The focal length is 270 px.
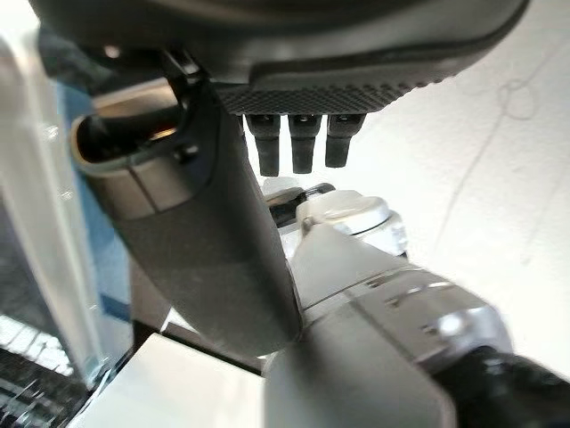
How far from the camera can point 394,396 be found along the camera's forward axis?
0.084 m

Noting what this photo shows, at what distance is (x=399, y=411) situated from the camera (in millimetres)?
80

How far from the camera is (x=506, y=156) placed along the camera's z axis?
1.815 ft

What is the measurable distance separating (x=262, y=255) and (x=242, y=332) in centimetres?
3.1

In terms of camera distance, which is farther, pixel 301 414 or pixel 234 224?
pixel 301 414

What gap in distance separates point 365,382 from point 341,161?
11.8 cm

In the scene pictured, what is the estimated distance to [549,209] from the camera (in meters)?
0.572

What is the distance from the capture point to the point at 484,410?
79mm

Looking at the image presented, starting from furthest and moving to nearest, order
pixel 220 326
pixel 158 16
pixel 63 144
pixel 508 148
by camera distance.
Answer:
pixel 508 148, pixel 63 144, pixel 220 326, pixel 158 16

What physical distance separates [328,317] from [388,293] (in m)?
0.027

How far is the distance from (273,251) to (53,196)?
0.851 feet

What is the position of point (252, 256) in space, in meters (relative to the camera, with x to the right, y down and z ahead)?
(-0.008, 0.008, 0.067)

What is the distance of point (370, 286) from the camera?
0.387ft

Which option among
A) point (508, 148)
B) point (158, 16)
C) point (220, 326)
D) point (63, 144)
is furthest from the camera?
point (508, 148)

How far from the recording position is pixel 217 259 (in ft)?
0.205

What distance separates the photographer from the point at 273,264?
0.247 feet

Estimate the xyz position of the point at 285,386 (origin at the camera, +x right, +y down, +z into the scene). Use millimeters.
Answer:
(0, 63, 104)

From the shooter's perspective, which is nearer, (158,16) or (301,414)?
(158,16)

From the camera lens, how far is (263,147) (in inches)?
5.99

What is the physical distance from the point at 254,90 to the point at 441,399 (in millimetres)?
97

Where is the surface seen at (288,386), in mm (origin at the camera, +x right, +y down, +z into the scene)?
(1, 62, 104)

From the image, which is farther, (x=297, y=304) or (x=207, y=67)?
(x=297, y=304)

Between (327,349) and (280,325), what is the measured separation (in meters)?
0.024
